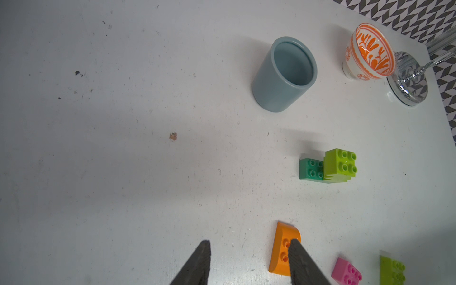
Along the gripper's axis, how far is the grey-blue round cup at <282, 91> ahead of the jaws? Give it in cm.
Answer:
Approximately 17.5cm
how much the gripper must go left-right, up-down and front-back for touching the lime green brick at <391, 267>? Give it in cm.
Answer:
26.1cm right; 20.4cm down; 10.0cm forward
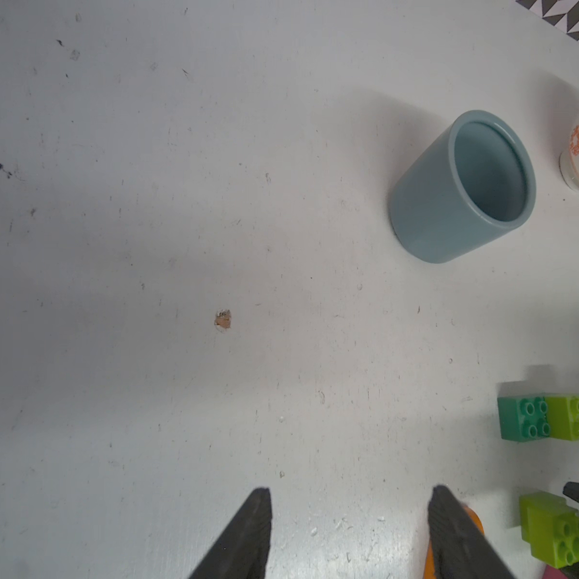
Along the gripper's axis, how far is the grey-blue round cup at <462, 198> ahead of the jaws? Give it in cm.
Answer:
Approximately 14.2cm
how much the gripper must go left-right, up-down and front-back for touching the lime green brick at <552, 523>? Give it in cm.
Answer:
15.7cm right; 14.6cm down; 8.2cm forward
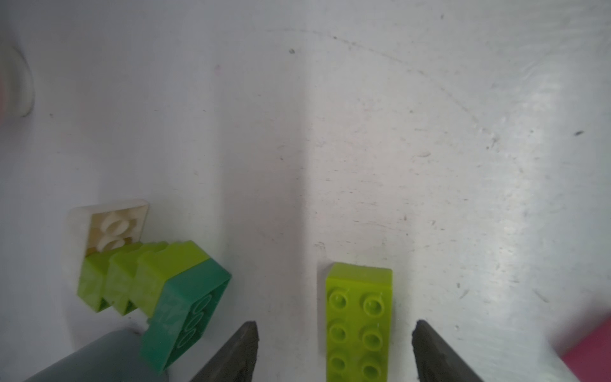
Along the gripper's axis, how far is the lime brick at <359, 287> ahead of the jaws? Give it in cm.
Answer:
Approximately 0.9cm
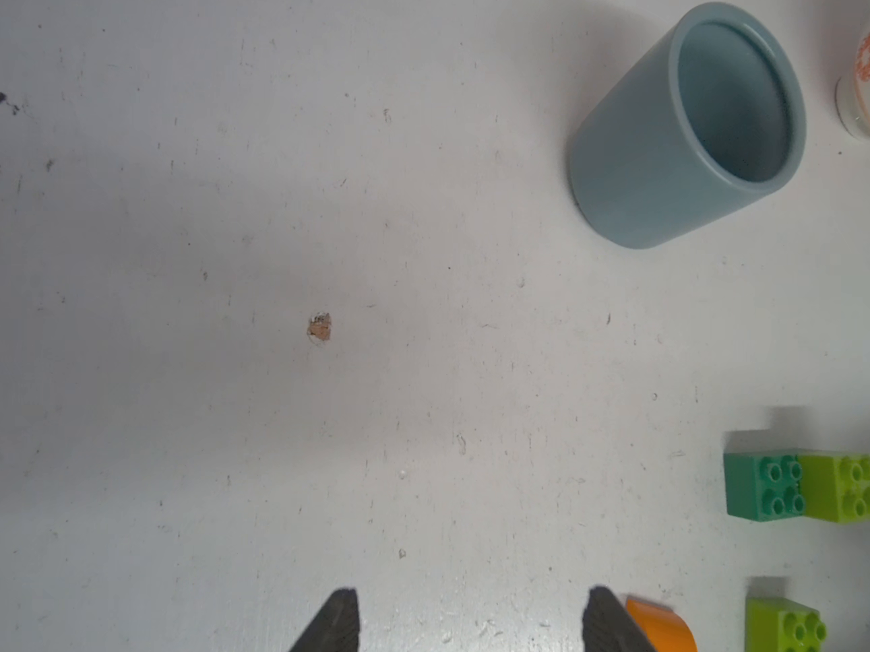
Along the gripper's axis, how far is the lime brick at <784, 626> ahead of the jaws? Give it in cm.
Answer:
Approximately 8.7cm
